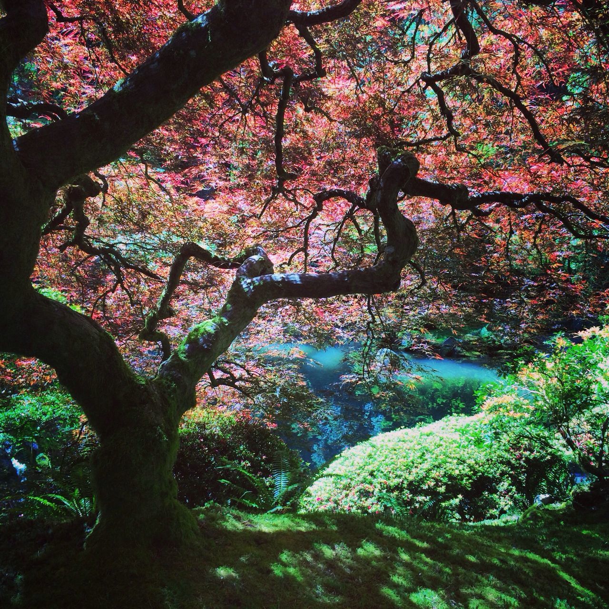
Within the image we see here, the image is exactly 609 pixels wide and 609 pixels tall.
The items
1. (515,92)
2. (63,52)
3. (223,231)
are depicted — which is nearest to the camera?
(515,92)

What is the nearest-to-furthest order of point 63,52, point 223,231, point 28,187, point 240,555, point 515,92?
point 28,187 → point 240,555 → point 515,92 → point 63,52 → point 223,231

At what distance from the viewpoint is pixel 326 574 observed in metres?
2.31

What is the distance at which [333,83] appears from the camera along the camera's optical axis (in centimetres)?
460

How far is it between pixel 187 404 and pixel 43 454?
3.26 metres

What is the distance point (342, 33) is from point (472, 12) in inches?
51.1

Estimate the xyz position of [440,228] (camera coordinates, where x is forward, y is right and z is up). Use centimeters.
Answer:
(643, 239, 134)

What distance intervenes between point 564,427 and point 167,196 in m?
7.45

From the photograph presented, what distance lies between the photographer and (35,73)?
14.5 feet

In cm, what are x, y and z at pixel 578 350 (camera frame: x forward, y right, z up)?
(467, 350, -59)

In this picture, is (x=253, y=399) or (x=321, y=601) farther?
(x=253, y=399)

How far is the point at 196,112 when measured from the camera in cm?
464

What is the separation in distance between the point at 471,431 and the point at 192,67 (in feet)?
20.8

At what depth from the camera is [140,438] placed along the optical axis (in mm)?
2369

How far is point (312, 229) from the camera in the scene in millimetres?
7363

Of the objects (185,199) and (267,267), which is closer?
(267,267)

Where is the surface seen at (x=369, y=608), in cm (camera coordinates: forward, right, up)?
(204, 36, -170)

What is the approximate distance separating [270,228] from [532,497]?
5.80 meters

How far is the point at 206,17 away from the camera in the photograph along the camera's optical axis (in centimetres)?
190

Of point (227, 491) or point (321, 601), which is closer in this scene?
point (321, 601)

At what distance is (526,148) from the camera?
4.65 metres

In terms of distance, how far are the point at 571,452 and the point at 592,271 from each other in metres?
4.59

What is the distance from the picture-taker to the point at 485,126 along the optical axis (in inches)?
184
